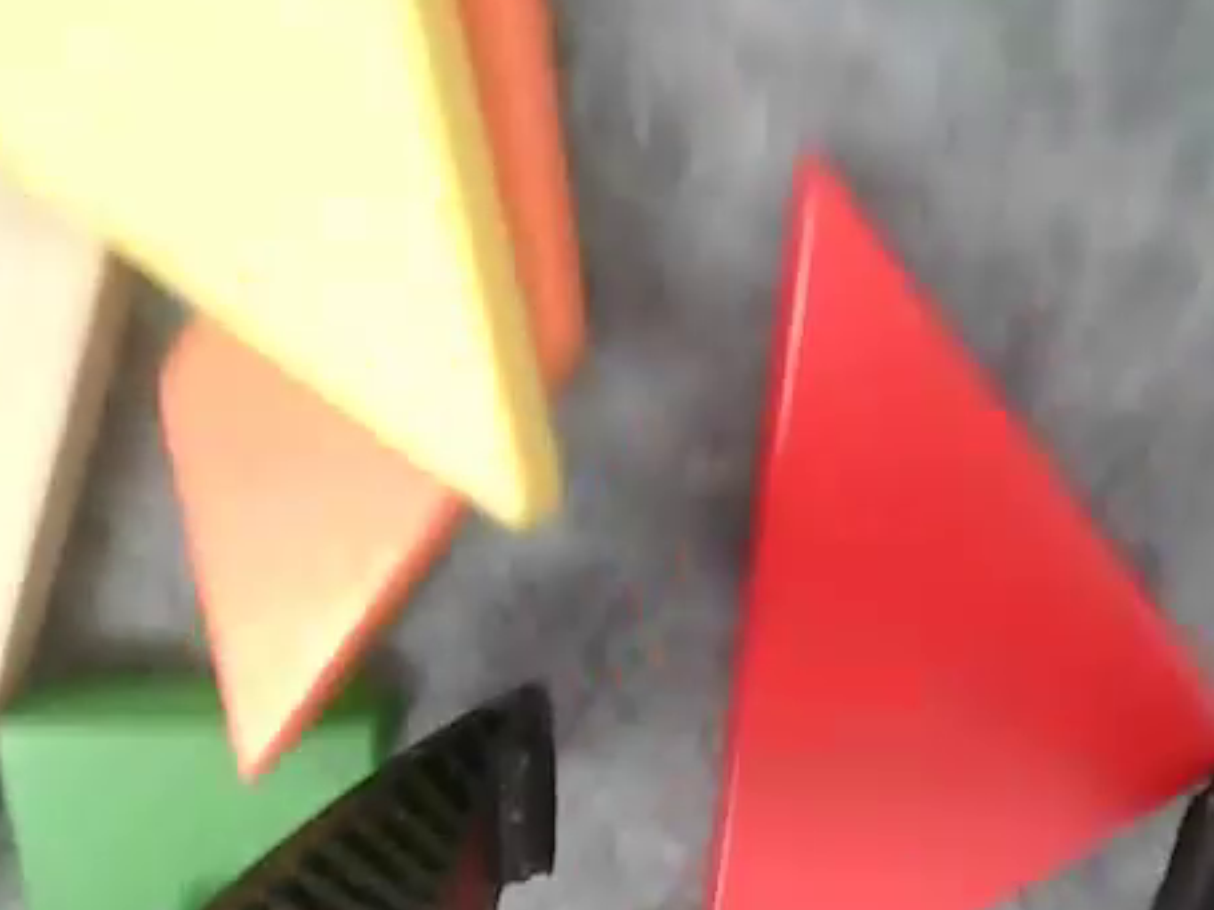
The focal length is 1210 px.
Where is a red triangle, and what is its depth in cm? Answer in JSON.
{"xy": [969, 697], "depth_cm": 10.8}
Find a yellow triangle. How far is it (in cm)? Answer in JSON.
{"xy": [233, 84], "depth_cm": 8.3}
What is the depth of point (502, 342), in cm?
8.5
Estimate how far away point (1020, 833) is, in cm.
11.5
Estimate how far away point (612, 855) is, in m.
0.13
